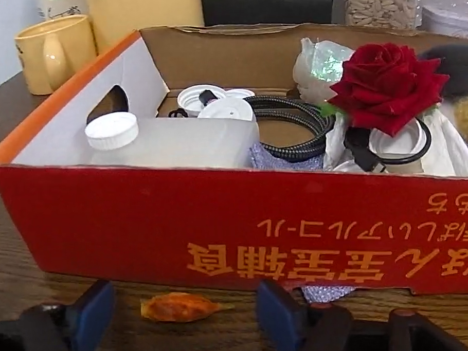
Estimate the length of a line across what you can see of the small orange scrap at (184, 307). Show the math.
Actual size ≈ 3.9 cm
Edge pixels: (140, 307), (228, 307)
Size in pixels = 228 - 140 = 88 px
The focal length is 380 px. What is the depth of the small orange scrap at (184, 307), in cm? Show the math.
Distance from the camera = focal length · actual size / size in pixels = 380 · 3.9 / 88 = 16.8 cm
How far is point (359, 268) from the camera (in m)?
0.14
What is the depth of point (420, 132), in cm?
15.9
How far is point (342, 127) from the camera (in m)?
0.20
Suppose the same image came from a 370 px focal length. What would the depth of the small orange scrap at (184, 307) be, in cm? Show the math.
Distance from the camera = focal length · actual size / size in pixels = 370 · 3.9 / 88 = 16.4 cm
